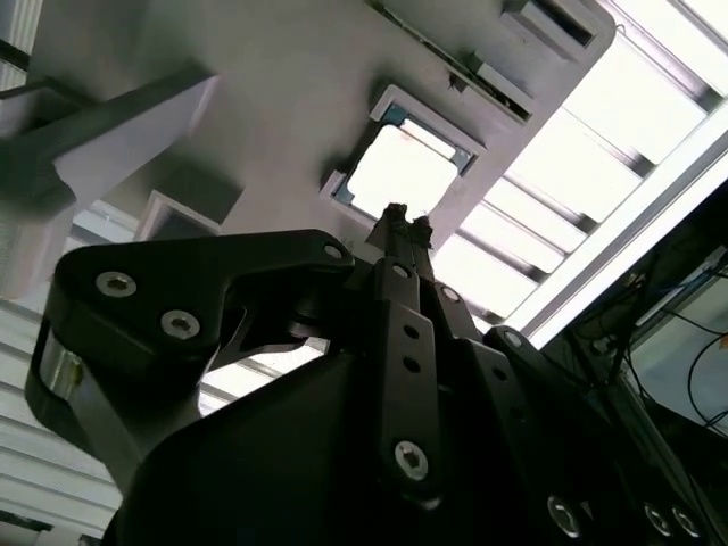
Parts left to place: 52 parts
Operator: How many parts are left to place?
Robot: There are 52 parts left to place.
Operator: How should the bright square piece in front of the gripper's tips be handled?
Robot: Hold it gently by its edges and avoid touching or scratching its flat face.
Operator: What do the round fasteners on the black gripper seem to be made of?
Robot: Shiny metal
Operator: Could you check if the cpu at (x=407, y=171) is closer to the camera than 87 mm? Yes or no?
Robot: no
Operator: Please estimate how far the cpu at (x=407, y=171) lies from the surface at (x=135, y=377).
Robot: 169 mm
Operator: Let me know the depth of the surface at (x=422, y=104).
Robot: 203 mm
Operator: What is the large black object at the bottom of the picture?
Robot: It is a robot gripper with jointed fingers.
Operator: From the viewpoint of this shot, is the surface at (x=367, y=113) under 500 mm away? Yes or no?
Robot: yes
